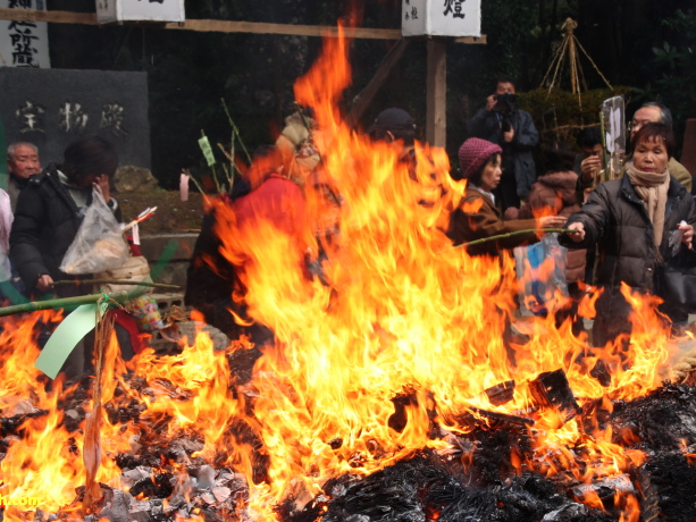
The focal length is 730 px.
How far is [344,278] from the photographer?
525 cm

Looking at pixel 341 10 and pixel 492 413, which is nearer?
pixel 492 413

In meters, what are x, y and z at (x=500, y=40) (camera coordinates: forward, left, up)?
(14.24, -2.97, 4.31)

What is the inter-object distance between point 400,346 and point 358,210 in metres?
1.39

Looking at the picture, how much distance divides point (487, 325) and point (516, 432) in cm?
125

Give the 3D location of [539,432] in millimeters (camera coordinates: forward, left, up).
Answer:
(3624, -954, -855)

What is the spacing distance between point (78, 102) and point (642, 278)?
24.3 feet

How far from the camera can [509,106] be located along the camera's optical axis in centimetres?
904

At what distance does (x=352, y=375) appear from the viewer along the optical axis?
163 inches

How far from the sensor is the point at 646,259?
5.41m

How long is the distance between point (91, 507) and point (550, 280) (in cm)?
491

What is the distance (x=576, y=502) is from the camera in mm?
3154

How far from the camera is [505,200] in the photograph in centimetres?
924

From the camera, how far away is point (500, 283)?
580 centimetres

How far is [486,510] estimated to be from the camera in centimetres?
315

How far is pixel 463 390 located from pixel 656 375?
1.23 metres

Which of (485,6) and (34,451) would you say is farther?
(485,6)

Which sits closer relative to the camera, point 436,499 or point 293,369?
point 436,499

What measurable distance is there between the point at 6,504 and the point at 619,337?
4087 mm

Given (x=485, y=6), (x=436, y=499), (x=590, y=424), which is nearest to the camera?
(x=436, y=499)

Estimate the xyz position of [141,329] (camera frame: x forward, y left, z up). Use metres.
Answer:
(6.19, 1.75, -0.58)

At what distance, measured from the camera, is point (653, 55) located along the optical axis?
13.4 metres

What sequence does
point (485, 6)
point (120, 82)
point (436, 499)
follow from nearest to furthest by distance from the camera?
1. point (436, 499)
2. point (120, 82)
3. point (485, 6)
